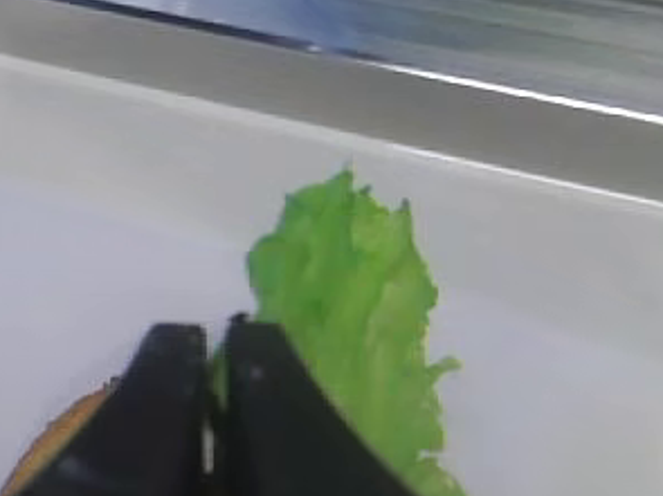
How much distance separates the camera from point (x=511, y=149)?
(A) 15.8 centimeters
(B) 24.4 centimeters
B
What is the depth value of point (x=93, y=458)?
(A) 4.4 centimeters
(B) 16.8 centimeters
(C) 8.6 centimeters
C
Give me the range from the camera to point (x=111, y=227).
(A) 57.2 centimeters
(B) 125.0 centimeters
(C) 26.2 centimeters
C
